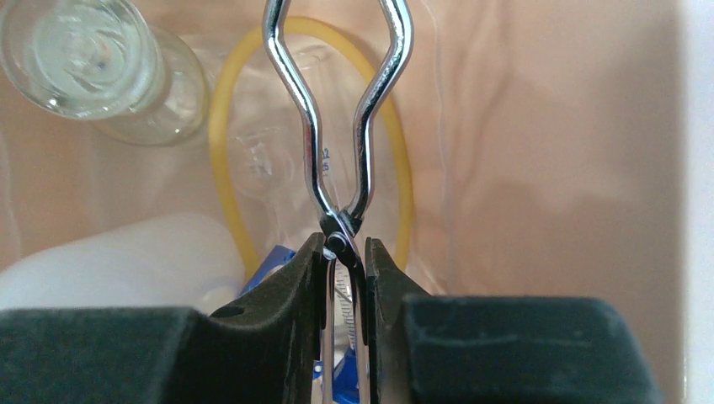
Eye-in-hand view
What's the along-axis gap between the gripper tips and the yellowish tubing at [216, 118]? Still 2.4 inches.
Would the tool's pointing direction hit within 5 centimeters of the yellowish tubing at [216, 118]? no
